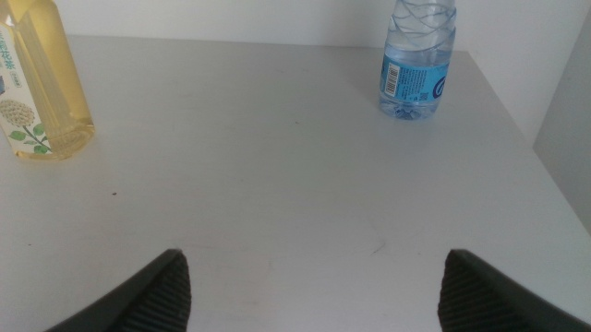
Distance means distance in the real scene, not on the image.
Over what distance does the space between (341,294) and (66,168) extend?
0.881 ft

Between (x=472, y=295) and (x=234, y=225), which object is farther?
(x=234, y=225)

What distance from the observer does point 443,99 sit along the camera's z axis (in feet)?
1.61

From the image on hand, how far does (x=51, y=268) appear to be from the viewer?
284 mm

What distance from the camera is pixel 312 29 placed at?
0.61 m

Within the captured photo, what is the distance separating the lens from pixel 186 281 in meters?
0.11

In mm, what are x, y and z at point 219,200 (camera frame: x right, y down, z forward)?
(-62, 29, 343)

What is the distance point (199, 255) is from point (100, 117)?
0.23m

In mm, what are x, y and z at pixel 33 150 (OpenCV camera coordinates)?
(-231, -13, 371)

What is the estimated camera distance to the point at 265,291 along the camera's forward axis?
0.27 metres

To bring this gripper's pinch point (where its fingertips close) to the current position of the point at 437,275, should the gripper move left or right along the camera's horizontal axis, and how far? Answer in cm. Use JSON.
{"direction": "right", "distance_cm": 9.0}

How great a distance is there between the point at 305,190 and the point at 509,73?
0.42 meters

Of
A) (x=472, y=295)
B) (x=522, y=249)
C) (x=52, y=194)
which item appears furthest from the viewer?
(x=52, y=194)

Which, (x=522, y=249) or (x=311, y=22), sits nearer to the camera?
(x=522, y=249)

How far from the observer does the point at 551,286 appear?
0.28 m

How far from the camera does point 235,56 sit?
0.58 metres

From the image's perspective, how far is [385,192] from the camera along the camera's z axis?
355 mm

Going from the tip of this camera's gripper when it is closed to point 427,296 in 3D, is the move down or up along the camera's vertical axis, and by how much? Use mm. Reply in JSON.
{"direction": "down", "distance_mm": 53}

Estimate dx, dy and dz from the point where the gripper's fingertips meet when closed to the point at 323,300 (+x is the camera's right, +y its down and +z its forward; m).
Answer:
(0.012, 0.055, 0.149)

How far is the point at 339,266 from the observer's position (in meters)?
0.29

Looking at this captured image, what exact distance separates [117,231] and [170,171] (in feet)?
0.25

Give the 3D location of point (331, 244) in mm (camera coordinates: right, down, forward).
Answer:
(27, 58, 306)

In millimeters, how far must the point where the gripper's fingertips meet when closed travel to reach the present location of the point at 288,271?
172

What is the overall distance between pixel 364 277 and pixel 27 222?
0.26m

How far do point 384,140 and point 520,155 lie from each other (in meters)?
0.13

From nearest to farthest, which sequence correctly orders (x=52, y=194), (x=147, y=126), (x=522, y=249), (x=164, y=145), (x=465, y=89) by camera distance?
1. (x=522, y=249)
2. (x=52, y=194)
3. (x=164, y=145)
4. (x=147, y=126)
5. (x=465, y=89)
